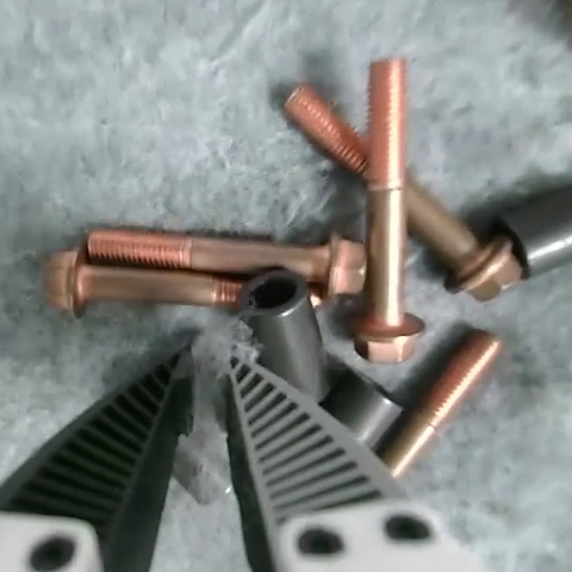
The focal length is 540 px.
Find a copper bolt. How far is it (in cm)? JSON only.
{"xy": [334, 265], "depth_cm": 13.9}
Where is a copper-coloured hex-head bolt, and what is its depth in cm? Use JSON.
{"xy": [468, 366], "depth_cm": 14.5}
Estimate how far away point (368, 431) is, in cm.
14.1
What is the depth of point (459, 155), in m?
0.143
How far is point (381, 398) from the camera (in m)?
0.139
